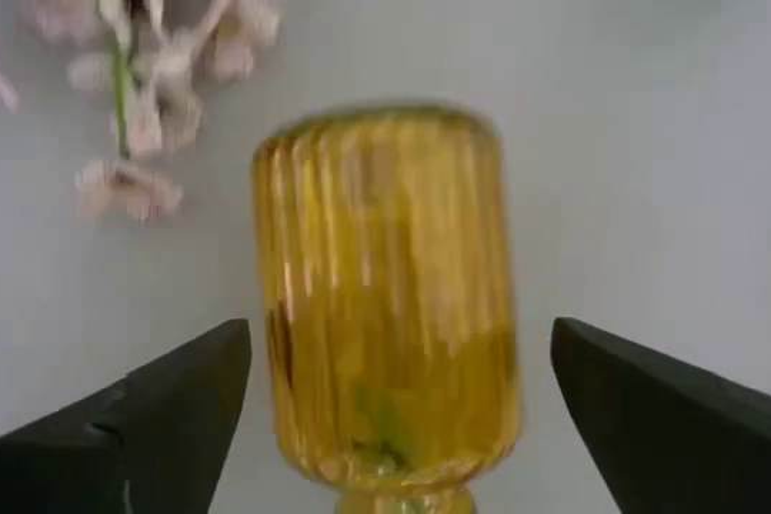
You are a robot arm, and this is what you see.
Operator: How far sideways must you move the gripper to be aligned with the yellow vase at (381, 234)?
Robot: 0.006 m left
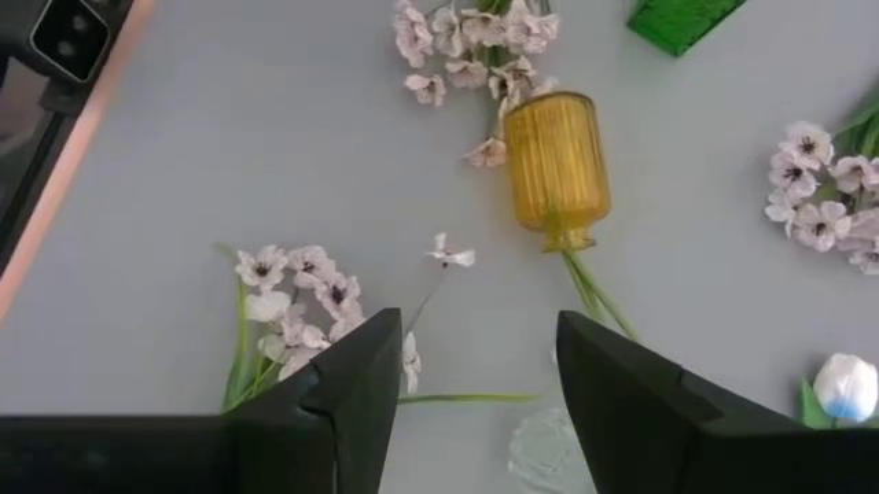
Operator: How far sideways must you move the gripper to be aligned with the big green leaf at (813, 412)?
Robot: 0.253 m right
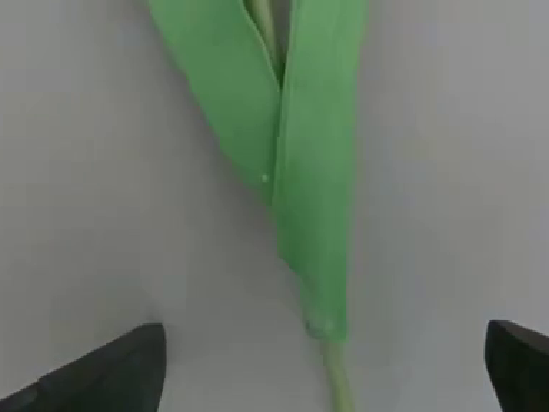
Operator: How far sideways must you move the gripper to be aligned with the green stem at (342, 398)?
Robot: 0.004 m right
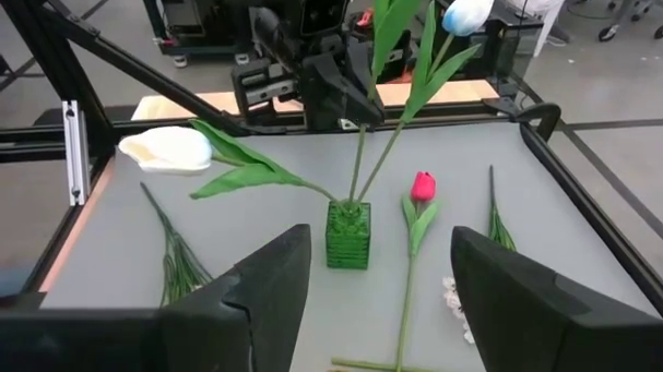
Operator: How far sideways must you move the gripper to be aligned with the vase?
Robot: 0.015 m left
